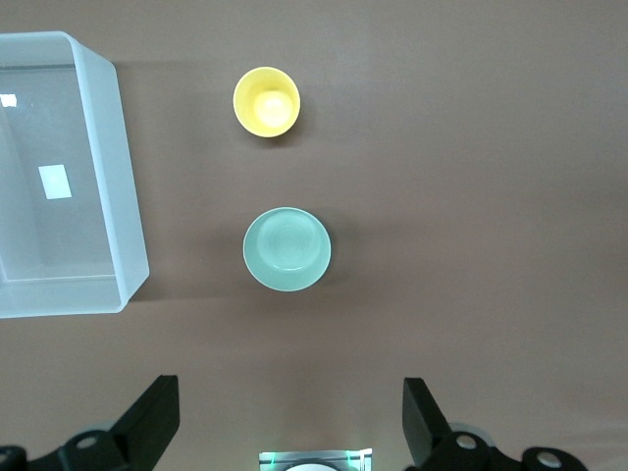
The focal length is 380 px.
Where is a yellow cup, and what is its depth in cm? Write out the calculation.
Position in the image: (267, 100)
Edges: (266, 67), (266, 136)
Size in the image = 136 - 67 = 69 px
Real size ≈ 8.5 cm
Distance from the camera = focal length × real size / size in the image = 380 × 8.5 / 69 = 46.8 cm
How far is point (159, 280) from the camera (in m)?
0.58
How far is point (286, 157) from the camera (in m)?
0.53
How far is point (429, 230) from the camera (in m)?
0.56
